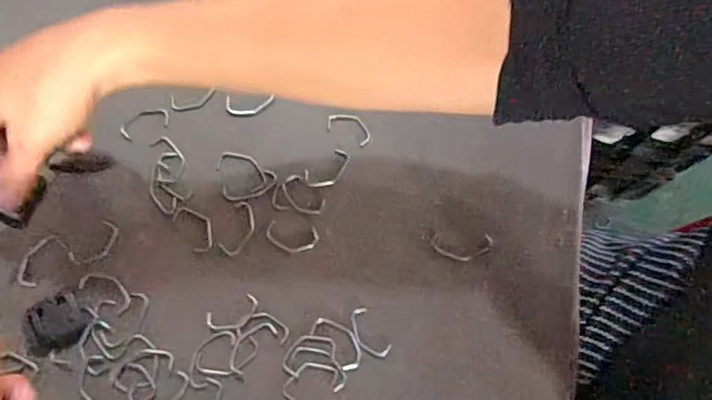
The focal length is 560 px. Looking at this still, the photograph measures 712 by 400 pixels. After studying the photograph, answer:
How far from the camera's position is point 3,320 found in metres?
0.343

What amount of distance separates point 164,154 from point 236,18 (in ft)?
0.449

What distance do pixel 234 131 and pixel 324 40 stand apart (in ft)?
0.422

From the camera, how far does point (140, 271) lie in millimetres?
358

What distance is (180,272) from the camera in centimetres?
36.1

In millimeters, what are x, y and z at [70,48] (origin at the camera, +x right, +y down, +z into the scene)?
(-148, -79, 285)

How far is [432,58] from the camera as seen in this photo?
29.9cm

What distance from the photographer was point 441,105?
0.317 meters

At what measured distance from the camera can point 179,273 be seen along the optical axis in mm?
361

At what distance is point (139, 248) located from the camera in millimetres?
363

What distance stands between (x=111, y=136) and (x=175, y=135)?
0.149 ft

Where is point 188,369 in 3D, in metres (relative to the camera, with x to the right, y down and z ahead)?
(-0.103, 0.104, 0.341)

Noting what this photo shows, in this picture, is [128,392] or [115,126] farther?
[115,126]

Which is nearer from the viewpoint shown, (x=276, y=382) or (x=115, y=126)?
(x=276, y=382)

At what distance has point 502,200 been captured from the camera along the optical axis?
39.7 centimetres

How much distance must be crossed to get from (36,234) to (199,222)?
0.348 feet

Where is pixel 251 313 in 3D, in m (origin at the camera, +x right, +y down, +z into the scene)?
(-0.066, 0.072, 0.355)

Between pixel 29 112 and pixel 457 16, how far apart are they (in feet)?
0.759

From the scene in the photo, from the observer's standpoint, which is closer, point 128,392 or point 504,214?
point 128,392

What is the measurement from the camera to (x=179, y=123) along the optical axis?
395 millimetres

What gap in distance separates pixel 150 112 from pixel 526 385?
31.2 centimetres
